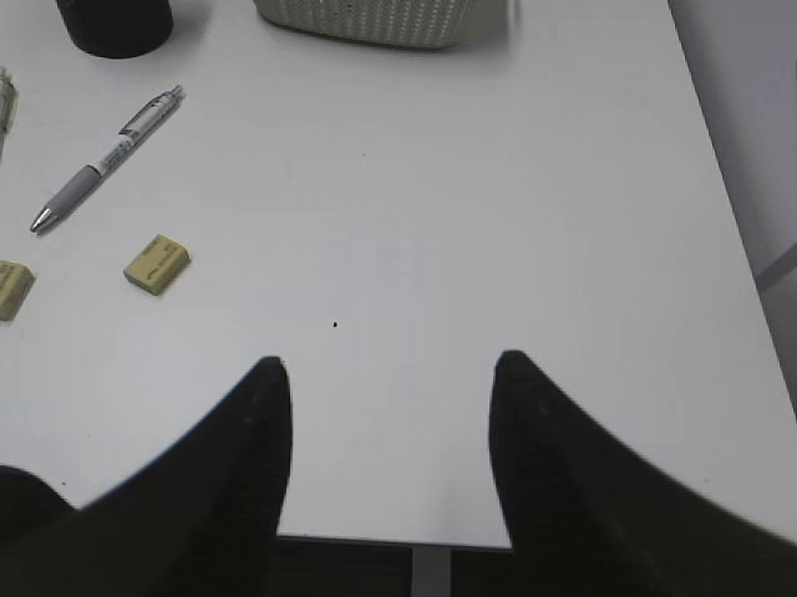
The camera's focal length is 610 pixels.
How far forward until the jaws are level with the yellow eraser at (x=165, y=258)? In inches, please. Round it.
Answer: About 9 in.
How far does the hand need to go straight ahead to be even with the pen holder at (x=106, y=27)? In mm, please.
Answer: Looks like 367 mm.
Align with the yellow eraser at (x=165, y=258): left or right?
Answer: For the yellow eraser at (x=165, y=258), it's left.
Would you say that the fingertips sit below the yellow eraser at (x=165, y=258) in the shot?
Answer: Yes.
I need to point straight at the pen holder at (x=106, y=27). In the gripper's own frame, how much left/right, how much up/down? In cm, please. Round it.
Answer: Move 19 cm left and 5 cm up.
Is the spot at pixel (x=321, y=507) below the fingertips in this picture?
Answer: Yes.
